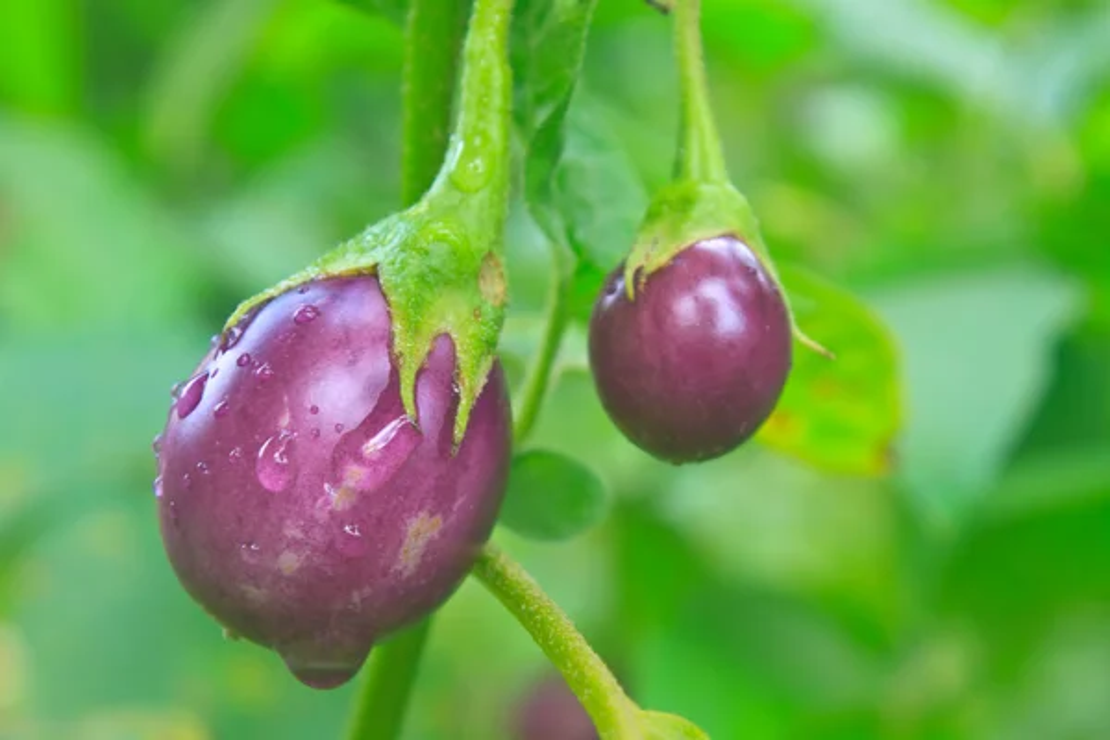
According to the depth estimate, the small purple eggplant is 29.1 cm from the camera.
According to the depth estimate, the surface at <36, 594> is 55.6 cm from the camera.
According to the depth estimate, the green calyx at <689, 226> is 30.2 cm from the camera.
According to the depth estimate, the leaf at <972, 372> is 51.8 cm from the camera.
